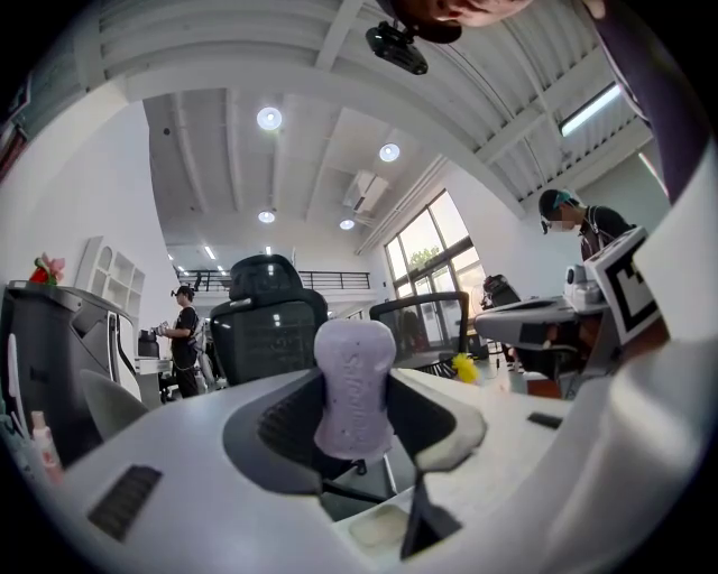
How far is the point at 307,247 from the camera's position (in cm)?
623.1

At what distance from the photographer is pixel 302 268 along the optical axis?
606.2 centimetres

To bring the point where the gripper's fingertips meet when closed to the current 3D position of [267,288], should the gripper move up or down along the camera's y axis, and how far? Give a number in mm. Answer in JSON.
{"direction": "up", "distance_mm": 47}

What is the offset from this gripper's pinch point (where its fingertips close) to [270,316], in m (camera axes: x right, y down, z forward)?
(-0.275, 0.040, 0.380)

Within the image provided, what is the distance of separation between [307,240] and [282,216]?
4.235ft

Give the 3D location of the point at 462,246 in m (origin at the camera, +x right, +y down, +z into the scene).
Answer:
(2.746, -1.059, 3.901)

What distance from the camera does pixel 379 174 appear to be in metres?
4.758

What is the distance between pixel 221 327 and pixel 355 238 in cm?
713.4

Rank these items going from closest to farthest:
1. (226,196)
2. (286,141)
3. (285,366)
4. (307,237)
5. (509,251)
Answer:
(285,366) → (509,251) → (286,141) → (226,196) → (307,237)

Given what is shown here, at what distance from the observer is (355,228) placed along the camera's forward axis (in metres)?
7.033

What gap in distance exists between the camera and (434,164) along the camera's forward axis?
3.673 meters

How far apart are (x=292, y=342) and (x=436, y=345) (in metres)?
0.612

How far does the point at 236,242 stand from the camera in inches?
193.57

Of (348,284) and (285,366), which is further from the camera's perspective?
(348,284)

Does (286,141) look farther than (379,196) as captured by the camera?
No

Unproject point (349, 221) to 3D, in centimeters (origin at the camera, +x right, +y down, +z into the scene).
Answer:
(-25.7, -232.3, 575.4)

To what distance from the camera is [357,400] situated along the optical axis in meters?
0.088

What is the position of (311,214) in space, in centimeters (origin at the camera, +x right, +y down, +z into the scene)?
(-166.7, -265.9, 582.5)

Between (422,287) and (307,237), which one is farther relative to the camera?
(307,237)

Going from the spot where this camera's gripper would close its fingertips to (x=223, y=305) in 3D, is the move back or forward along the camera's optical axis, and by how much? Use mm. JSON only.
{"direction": "forward", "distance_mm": 388}

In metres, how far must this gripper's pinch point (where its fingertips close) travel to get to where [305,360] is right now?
0.427

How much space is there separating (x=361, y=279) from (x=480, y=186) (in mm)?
5224

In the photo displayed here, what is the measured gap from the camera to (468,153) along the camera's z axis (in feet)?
4.471

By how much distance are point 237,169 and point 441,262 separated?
6354 millimetres

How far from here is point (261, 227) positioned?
525.2 cm

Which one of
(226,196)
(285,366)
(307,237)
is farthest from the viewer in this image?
(307,237)

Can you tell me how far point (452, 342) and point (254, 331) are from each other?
82.8cm
